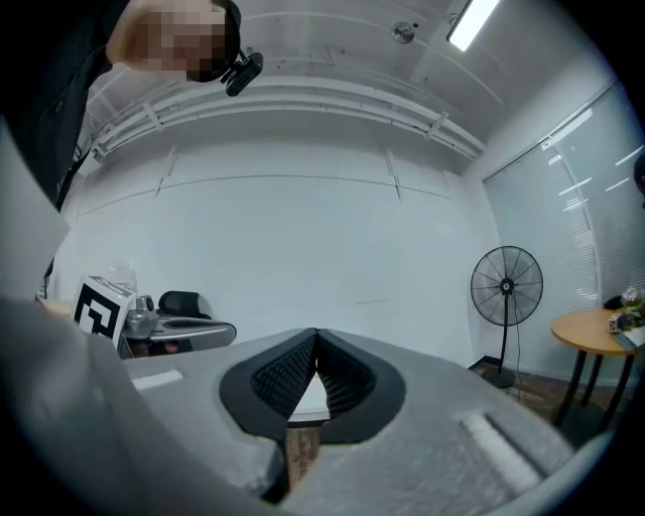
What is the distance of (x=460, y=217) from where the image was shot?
143.8 cm

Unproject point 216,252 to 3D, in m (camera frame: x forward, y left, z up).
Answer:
(1.060, 0.807, 0.017)

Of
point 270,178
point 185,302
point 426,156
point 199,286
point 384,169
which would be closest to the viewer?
point 185,302

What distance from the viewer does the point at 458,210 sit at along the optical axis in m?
1.46

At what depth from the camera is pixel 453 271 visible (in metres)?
1.28

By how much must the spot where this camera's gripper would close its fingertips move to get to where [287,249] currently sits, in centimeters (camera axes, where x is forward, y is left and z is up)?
(102.7, 23.2, 9.3)

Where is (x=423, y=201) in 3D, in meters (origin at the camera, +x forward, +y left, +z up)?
(1.397, -1.116, 0.575)

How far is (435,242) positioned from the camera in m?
1.31

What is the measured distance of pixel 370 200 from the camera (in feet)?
4.29

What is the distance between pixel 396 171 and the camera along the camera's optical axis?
1.43m

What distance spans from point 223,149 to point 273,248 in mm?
1246

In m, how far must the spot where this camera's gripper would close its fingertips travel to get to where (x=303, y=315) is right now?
1.03

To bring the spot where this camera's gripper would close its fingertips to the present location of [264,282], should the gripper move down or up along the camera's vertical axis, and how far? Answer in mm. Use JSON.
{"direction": "down", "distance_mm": 151}

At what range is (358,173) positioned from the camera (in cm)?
135.5

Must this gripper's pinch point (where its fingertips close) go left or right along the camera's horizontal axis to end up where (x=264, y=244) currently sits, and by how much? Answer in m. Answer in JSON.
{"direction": "left", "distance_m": 0.411}

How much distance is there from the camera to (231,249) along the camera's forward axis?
1.08m

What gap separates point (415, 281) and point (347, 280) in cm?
64.2

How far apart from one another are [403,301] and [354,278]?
488 millimetres

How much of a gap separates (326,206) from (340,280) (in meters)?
0.62

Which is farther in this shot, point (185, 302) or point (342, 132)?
point (342, 132)

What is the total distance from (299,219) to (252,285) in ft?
2.05

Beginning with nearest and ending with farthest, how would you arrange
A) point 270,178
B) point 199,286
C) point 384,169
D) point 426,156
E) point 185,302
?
point 185,302, point 199,286, point 270,178, point 384,169, point 426,156

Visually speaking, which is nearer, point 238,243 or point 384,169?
point 238,243

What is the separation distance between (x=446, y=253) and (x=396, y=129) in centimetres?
178.5

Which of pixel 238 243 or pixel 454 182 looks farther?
pixel 454 182

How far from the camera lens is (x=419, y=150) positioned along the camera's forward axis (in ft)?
5.23

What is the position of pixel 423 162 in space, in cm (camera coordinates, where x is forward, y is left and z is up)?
(154.4, -132.8, 117.2)
